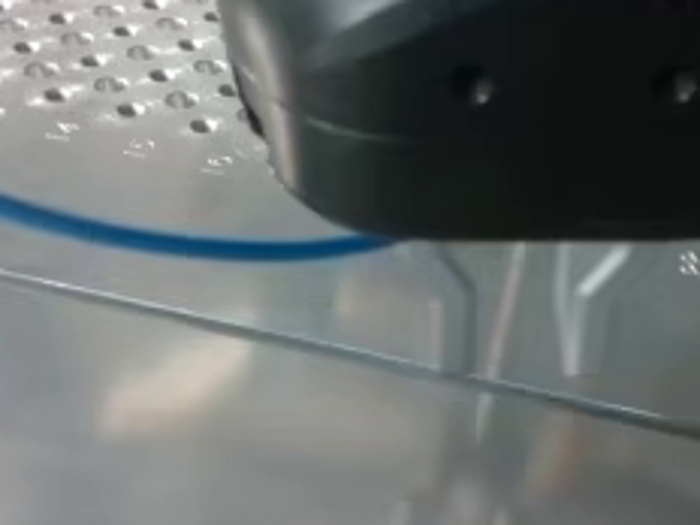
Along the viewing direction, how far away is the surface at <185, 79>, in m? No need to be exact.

approximately 0.27 m

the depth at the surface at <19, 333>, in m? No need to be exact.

approximately 0.19 m

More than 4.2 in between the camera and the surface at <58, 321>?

yes

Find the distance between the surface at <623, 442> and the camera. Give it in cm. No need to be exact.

approximately 17 cm

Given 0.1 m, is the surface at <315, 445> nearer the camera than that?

no

